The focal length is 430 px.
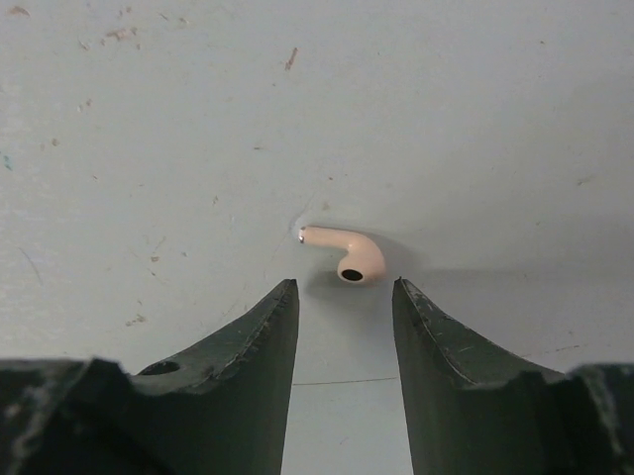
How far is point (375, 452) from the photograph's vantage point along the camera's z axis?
175 mm

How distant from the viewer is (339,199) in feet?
0.487

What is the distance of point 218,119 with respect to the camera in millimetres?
143

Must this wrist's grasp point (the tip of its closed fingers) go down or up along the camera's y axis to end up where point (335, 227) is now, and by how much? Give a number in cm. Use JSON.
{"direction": "up", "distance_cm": 2.1}

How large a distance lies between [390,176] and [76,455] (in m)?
0.126

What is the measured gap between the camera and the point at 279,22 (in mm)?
135

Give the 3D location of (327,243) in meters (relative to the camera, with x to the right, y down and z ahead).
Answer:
(0.004, 0.002, 0.151)

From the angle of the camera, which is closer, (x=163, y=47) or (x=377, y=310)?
(x=163, y=47)

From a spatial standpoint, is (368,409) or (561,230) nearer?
(561,230)

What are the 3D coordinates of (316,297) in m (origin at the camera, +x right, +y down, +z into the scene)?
(0.000, 0.022, 0.158)

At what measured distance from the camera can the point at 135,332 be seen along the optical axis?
166mm

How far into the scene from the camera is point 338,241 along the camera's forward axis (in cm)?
15.0

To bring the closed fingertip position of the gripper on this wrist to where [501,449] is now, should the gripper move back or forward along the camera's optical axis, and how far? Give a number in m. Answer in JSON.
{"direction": "back", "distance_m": 0.097}

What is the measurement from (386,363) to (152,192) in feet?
0.351

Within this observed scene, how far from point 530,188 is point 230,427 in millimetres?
128

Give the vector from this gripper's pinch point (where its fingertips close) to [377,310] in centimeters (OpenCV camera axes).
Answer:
(1.3, 1.0, 1.0)

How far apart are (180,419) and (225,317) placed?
0.374 feet

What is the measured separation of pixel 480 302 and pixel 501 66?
0.272 feet

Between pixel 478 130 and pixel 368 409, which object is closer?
pixel 478 130

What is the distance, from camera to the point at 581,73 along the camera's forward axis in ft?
0.438

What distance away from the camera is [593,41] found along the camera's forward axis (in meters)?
0.131

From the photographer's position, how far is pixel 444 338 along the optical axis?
0.292ft

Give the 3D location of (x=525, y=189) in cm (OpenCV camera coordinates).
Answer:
(7.3, -1.7, 14.4)

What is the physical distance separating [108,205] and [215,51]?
0.064 m

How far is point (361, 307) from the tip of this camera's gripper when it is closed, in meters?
0.014
